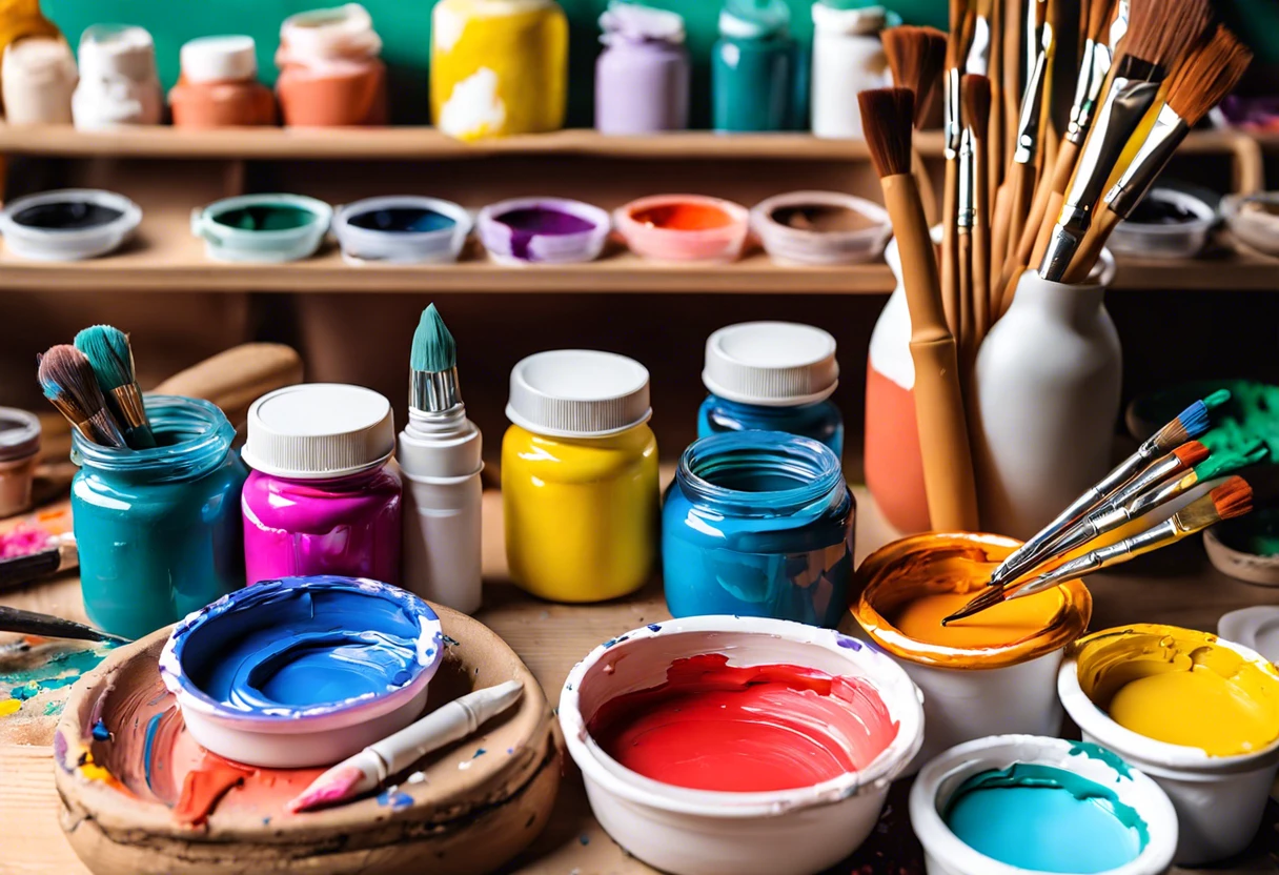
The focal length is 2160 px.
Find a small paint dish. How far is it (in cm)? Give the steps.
Position in the image: (303, 668)
Edges: (170, 689), (442, 645)
Size in the image = sqrt((442 - 170)^2 + (689 - 645)^2) = 276 px
Physical size: about 8.6 cm
Depth = focal length * physical size / size in the image = 2160 * 8.6 / 276 = 67.3 cm
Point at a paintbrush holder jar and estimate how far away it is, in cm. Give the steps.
Position in the image: (1046, 404)
Edges: (1017, 535), (1068, 284)
Size in the image = sqrt((1068 - 1017)^2 + (535 - 284)^2) = 256 px
Physical size: about 8.9 cm
Depth = focal length * physical size / size in the image = 2160 * 8.9 / 256 = 75.1 cm
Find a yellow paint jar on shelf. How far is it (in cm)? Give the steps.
Position in the image: (581, 477)
Edges: (575, 349), (584, 601)
Size in the image = sqrt((584 - 575)^2 + (601 - 349)^2) = 252 px
Physical size: about 8.7 cm
Depth = focal length * physical size / size in the image = 2160 * 8.7 / 252 = 74.6 cm
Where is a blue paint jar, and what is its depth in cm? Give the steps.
Position in the image: (159, 519)
Edges: (128, 636), (193, 398)
Size in the image = sqrt((193 - 128)^2 + (636 - 398)^2) = 247 px
Physical size: about 8.2 cm
Depth = focal length * physical size / size in the image = 2160 * 8.2 / 247 = 71.7 cm
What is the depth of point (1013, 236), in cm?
75.8
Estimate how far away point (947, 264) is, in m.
0.756
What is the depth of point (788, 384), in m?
0.767
